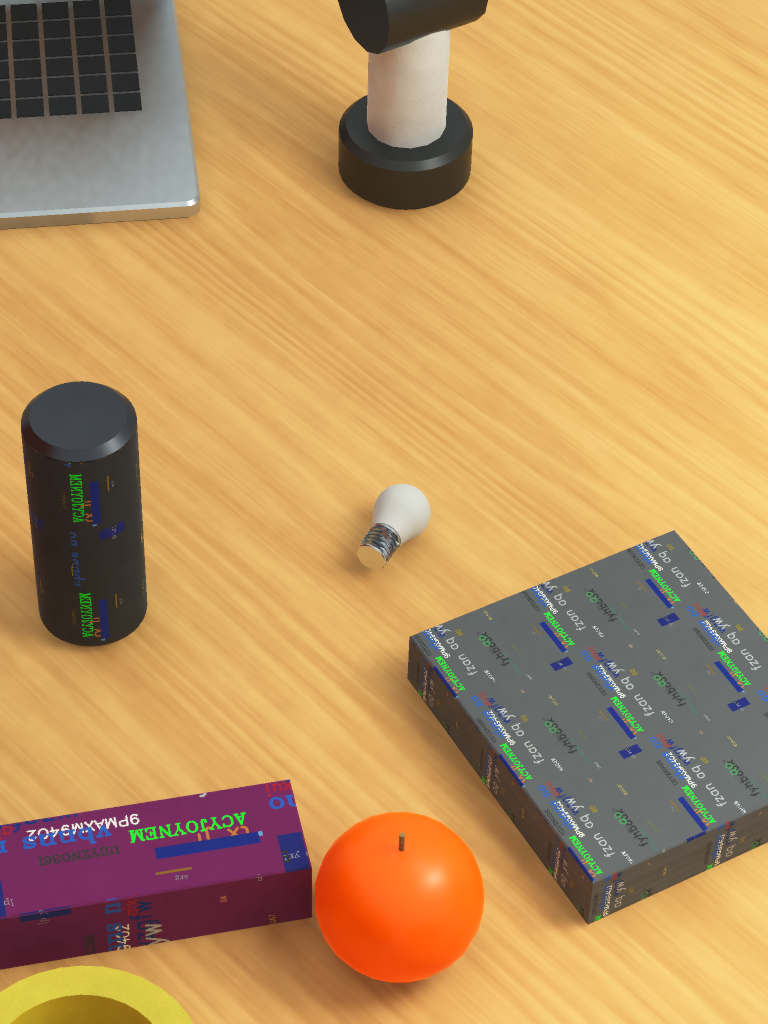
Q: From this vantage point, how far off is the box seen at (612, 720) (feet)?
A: Approx. 4.2ft.
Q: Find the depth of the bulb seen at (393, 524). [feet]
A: Approx. 4.5ft.
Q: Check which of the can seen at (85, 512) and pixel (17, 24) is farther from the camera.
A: Pixel (17, 24).
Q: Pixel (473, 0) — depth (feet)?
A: Approx. 4.9ft.
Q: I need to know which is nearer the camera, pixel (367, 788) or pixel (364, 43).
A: Pixel (367, 788).
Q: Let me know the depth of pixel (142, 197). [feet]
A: Approx. 5.1ft.
